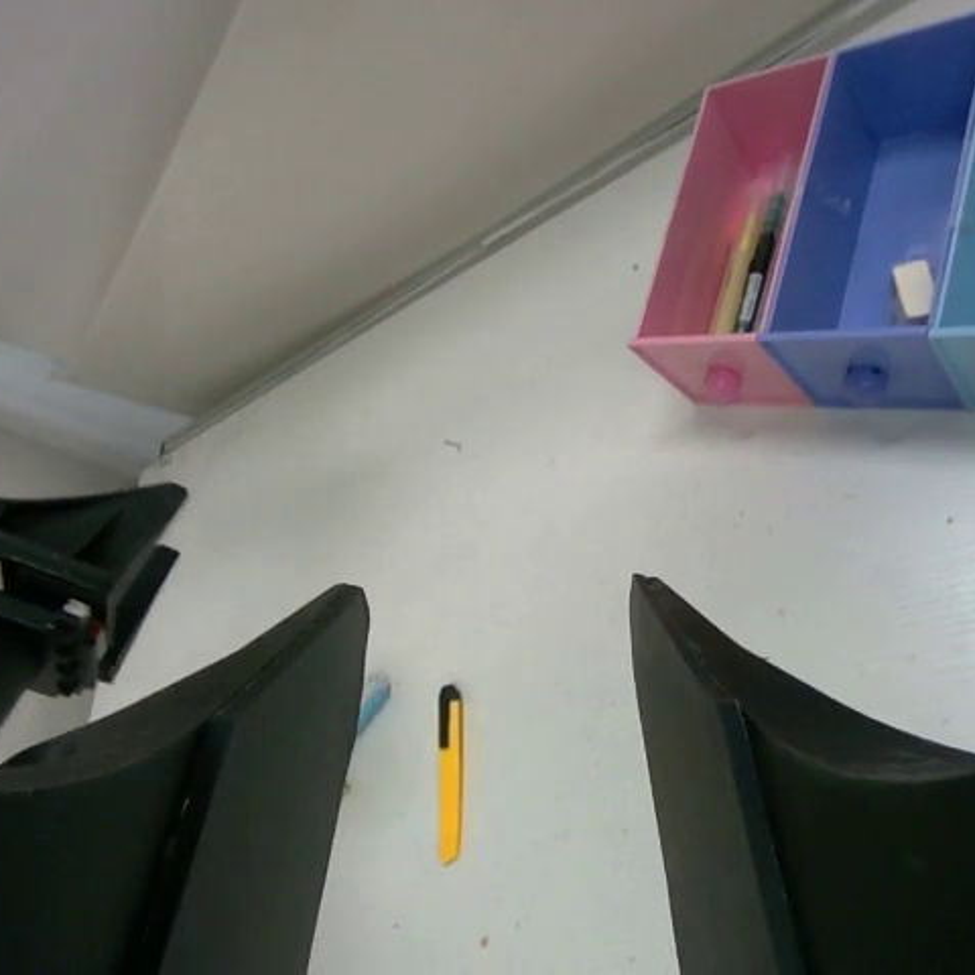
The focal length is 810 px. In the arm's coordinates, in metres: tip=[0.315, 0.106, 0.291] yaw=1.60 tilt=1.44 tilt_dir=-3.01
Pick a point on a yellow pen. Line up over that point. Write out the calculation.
Yellow pen: pixel (451, 701)
Going straight down, the gripper lands at: (924, 791)
Offset right in the image ≈ -0.258 m
Offset up in the image ≈ 0.084 m
Image right, in the arm's axes = (cos(yaw), sin(yaw)) = (cos(1.60), sin(1.60)) = (-0.029, 1.000)
Image up, in the arm's axes = (-sin(yaw), cos(yaw)) = (-1.000, -0.029)
Move = offset right · image right + offset up · image up = -0.258 · (-0.029, 1.000) + 0.084 · (-1.000, -0.029) = (-0.077, -0.260) m
Target = tip + move = (0.315, 0.106) + (-0.077, -0.260) = (0.238, -0.154) m
Length of the move = √((-0.077)² + (-0.260)²) = 0.271 m
Lined up before moving (within 0.02 m)? 0.271 ≥ 0.02, so no
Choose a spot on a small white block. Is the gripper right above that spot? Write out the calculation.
Small white block: pixel (913, 279)
Going straight down, the gripper lands at: (924, 791)
Offset right in the image ≈ 0.064 m
Offset up in the image ≈ 0.197 m
Image right, in the arm's axes = (cos(yaw), sin(yaw)) = (cos(1.60), sin(1.60)) = (-0.029, 1.000)
Image up, in the arm's axes = (-sin(yaw), cos(yaw)) = (-1.000, -0.029)
Move = offset right · image right + offset up · image up = 0.064 · (-0.029, 1.000) + 0.197 · (-1.000, -0.029) = (-0.199, 0.058) m
Target = tip + move = (0.315, 0.106) + (-0.199, 0.058) = (0.116, 0.164) m
Length of the move = √((-0.199)² + 0.058²) = 0.207 m
Lined up (within 0.02 m)? 0.207 ≥ 0.02, so no
